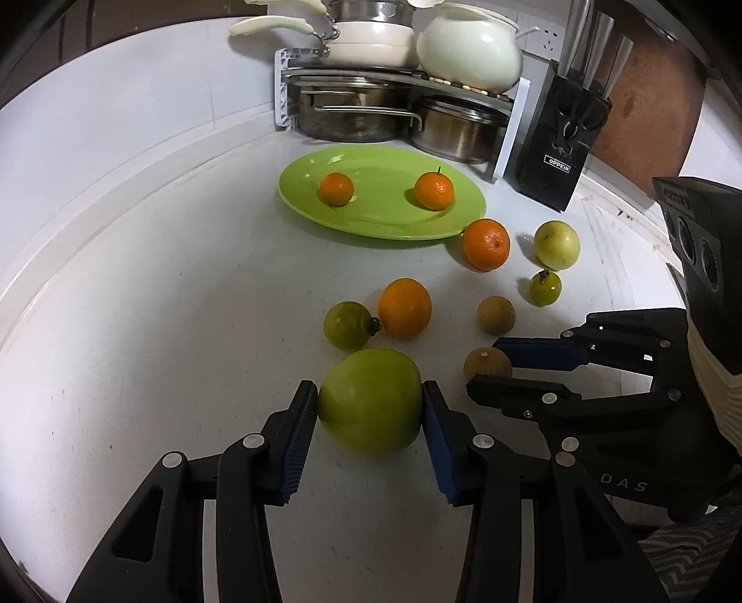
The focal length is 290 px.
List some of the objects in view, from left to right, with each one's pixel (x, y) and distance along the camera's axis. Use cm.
- orange fruit: [335, 189], 24.4 cm
- small green tomato: [348, 326], 15.6 cm
- stainless steel pot: [351, 109], 32.1 cm
- green oval plate: [383, 205], 27.2 cm
- orange fruit: [405, 306], 16.2 cm
- orange fruit: [433, 190], 25.3 cm
- stainless steel pot: [458, 130], 35.4 cm
- orange fruit: [486, 242], 20.6 cm
- yellow-green round fruit: [496, 315], 17.3 cm
- small green tomato: [546, 286], 19.4 cm
- yellow-green round fruit: [557, 245], 21.6 cm
- black knife block: [568, 118], 23.4 cm

